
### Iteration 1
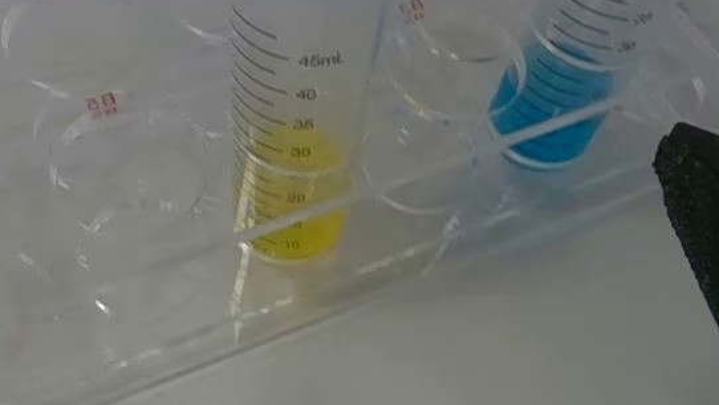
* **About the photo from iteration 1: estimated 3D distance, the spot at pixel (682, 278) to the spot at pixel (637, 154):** 0.042 m.
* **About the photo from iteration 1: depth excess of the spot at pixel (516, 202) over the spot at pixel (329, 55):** 0.121 m.

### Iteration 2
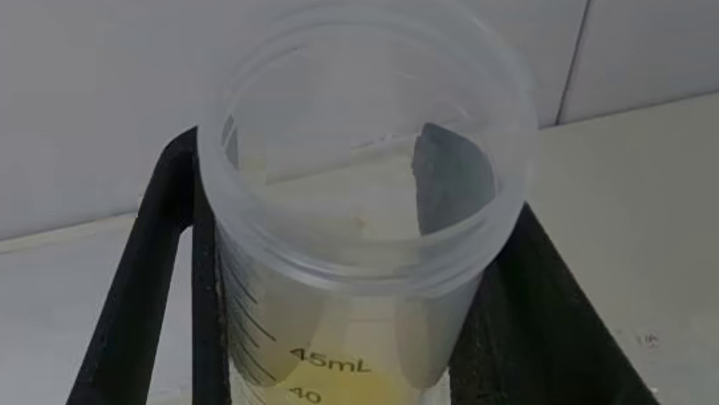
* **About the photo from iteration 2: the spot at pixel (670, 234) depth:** 0.438 m.

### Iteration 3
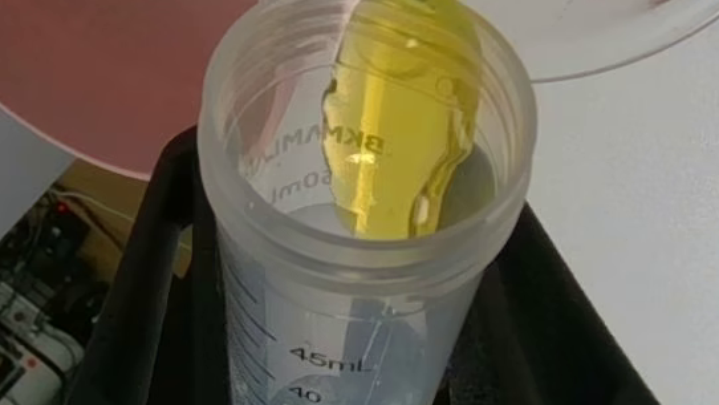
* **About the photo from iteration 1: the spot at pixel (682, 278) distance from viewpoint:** 0.261 m.
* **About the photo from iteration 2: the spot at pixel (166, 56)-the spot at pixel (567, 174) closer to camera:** The spot at pixel (166, 56).
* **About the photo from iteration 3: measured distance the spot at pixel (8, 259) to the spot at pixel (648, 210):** 2.588 m.
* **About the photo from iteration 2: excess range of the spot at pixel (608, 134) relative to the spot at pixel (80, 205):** 0.077 m.
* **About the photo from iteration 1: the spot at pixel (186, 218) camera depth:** 0.239 m.
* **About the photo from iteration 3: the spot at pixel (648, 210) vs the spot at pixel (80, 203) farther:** The spot at pixel (80, 203).
